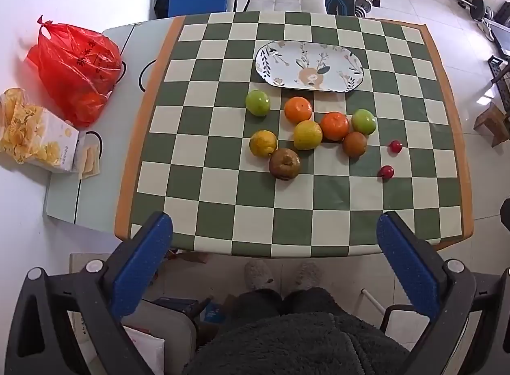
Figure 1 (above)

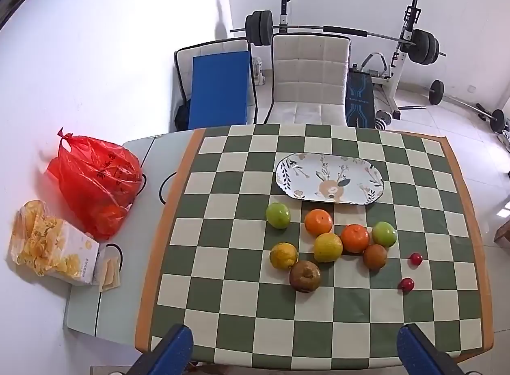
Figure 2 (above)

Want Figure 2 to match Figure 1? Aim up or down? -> Down
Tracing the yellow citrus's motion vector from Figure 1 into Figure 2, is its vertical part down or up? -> Down
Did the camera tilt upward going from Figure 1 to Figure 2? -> Yes
